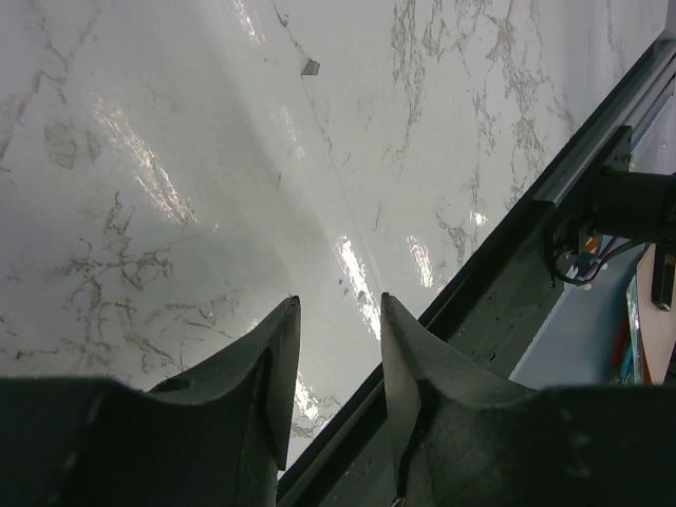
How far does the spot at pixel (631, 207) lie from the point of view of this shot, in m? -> ~0.368 m.
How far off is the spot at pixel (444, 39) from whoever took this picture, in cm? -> ~20.4 cm.
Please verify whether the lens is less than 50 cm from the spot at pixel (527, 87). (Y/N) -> Y.
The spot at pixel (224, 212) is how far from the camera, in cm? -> ~14.4 cm.
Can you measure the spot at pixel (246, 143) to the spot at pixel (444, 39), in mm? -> ~124 mm.
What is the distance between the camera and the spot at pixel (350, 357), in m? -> ~0.212 m.
